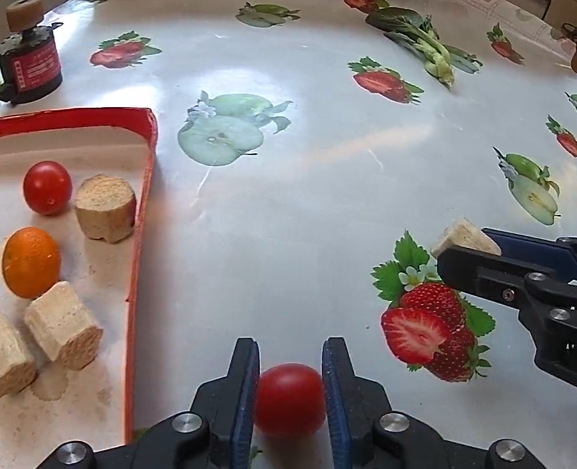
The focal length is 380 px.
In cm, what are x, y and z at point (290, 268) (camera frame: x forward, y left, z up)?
(20.6, -0.1, -1.8)

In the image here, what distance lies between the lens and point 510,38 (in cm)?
54.7

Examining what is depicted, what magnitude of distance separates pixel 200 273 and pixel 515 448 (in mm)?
166

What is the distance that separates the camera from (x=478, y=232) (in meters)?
0.159

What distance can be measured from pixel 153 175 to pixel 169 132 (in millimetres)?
46

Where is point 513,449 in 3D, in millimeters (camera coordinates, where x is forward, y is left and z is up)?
(61, -48, -45)

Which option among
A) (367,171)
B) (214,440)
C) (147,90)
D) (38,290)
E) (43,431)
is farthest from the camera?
(147,90)

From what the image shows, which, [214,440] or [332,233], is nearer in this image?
[214,440]

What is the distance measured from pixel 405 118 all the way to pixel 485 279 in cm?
22.5

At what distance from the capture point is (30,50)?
243mm

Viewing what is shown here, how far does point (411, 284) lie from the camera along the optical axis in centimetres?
21.1

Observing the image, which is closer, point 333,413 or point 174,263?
point 333,413

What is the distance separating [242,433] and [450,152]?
0.291 m

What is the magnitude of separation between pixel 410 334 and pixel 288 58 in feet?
0.958

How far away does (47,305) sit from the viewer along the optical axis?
0.140 metres

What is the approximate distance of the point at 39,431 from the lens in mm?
128

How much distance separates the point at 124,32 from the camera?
1.206 ft

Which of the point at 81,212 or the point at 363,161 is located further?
the point at 363,161

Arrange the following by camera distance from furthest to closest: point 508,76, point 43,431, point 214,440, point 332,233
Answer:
point 508,76 > point 332,233 > point 43,431 > point 214,440

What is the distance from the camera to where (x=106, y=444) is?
0.438 feet

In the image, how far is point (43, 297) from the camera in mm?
142

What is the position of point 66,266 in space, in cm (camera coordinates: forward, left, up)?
(18.2, 12.0, -1.6)

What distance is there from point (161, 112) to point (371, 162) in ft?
0.541
